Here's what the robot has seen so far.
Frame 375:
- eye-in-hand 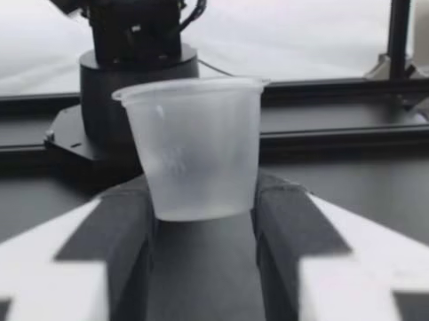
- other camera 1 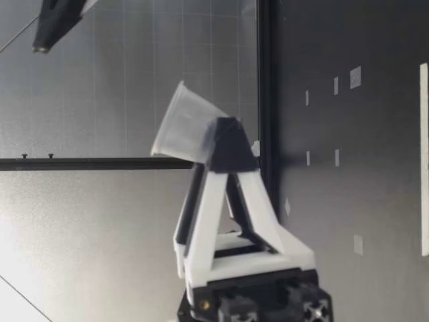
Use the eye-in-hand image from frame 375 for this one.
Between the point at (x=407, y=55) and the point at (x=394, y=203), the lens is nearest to the point at (x=394, y=203).
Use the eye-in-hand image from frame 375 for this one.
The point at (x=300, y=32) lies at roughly 0.839 meters from the camera.
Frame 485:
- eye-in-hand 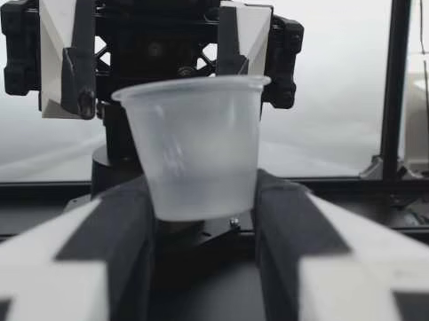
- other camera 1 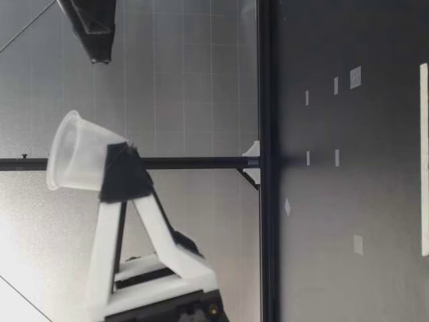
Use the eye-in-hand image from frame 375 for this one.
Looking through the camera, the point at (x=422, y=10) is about 1.302 meters away.
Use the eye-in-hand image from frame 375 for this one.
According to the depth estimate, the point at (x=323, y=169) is 0.533 meters from the camera.
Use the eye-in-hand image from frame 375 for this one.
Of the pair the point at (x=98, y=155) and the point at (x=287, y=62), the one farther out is the point at (x=287, y=62).
